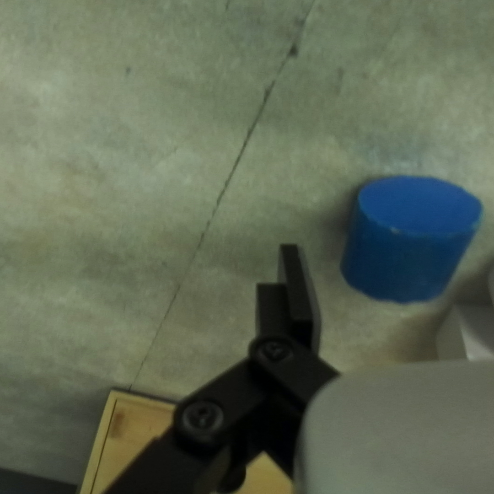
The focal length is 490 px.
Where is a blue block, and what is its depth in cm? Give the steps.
Location: (418, 212)
Endpoints: (396, 301), (426, 177)
Span in pixels = √((426 - 396)² + (301 - 177)²) = 128 px
Actual span ≈ 4.9 cm
Distance = focal length × actual span / span in pixels = 490 × 4.9 / 128 = 18.8 cm
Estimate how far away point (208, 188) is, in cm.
20.1
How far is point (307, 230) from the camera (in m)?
0.215
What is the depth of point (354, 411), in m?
0.074
